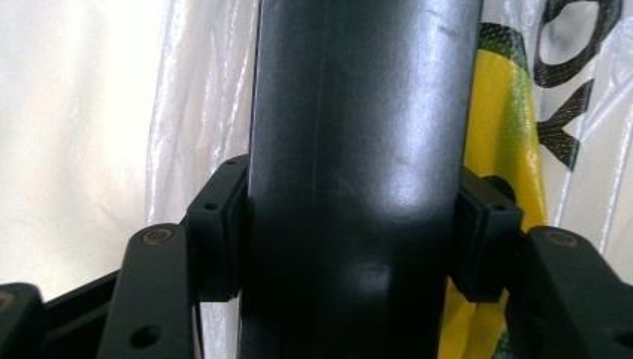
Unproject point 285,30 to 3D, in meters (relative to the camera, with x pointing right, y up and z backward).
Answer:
(-0.007, 0.035, -0.076)

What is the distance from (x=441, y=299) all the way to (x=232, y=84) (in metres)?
0.103

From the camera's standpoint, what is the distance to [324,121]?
0.255ft

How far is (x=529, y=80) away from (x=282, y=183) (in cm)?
10.4

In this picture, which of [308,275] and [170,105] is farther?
[170,105]

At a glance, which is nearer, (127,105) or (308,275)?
(308,275)

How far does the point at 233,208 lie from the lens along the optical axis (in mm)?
78

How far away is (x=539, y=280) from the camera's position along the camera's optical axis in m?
0.063

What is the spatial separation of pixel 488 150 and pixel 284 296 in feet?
0.267

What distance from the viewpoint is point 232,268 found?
8.0 centimetres

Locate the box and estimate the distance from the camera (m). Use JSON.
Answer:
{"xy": [359, 163], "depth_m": 0.078}

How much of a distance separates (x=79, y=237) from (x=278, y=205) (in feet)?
0.344

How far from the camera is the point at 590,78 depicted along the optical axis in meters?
0.122

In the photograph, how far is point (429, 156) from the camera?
7.9cm

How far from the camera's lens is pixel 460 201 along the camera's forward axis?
0.083 meters

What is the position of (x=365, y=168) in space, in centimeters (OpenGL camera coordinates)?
(1.2, 0.3, -7.9)

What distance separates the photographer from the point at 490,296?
81 millimetres
